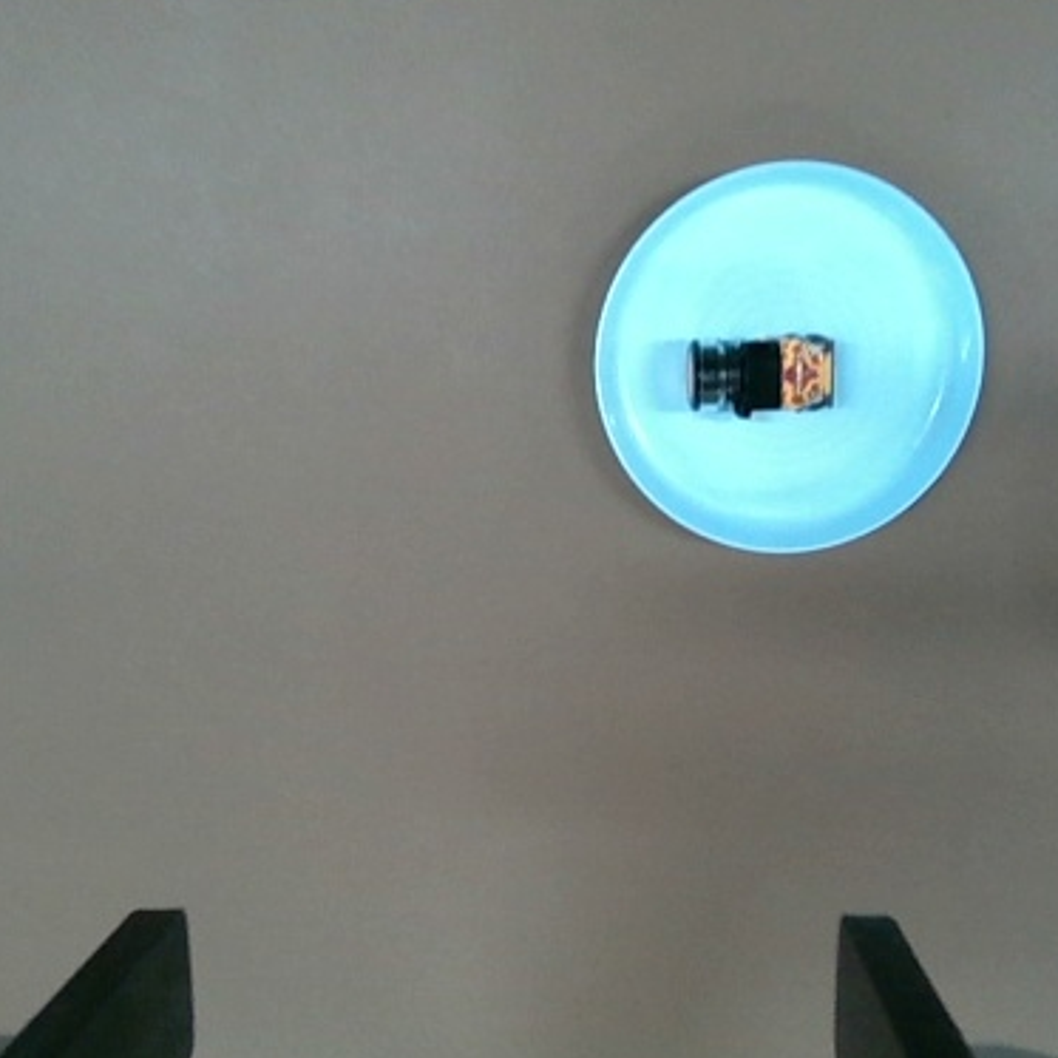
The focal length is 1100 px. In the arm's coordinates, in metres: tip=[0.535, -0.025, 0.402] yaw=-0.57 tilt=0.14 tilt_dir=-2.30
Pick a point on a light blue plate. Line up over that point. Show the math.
Light blue plate: pixel (659, 446)
Where the gripper would land: (578, 503)
Offset right in the image ≈ 0.040 m
Offset up in the image ≈ 0.030 m
Image right, in the arm's axes = (cos(yaw), sin(yaw)) = (cos(-0.57), sin(-0.57)) = (0.842, -0.540)
Image up, in the arm's axes = (-sin(yaw), cos(yaw)) = (0.540, 0.842)
Move = offset right × image right + offset up × image up = 0.040 × (0.842, -0.540) + 0.030 × (0.540, 0.842) = (0.050, 0.004) m
New position = tip + move = (0.535, -0.025) + (0.050, 0.004) = (0.585, -0.021) m
Distance to move = √(0.050² + 0.004²) = 0.050 m
Already lined up (within 0.02 m)? 0.050 ≥ 0.02, so no
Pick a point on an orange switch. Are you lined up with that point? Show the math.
Orange switch: pixel (767, 375)
Where the gripper would land: (578, 503)
Offset right in the image ≈ 0.090 m
Offset up in the image ≈ 0.065 m
Image right, in the arm's axes = (cos(yaw), sin(yaw)) = (cos(-0.57), sin(-0.57)) = (0.842, -0.540)
Image up, in the arm's axes = (-sin(yaw), cos(yaw)) = (0.540, 0.842)
Move = offset right × image right + offset up × image up = 0.090 × (0.842, -0.540) + 0.065 × (0.540, 0.842) = (0.111, 0.006) m
New position = tip + move = (0.535, -0.025) + (0.111, 0.006) = (0.646, -0.019) m
Distance to move = √(0.111² + 0.006²) = 0.111 m
Lined up (within 0.02 m)? 0.111 ≥ 0.02, so no
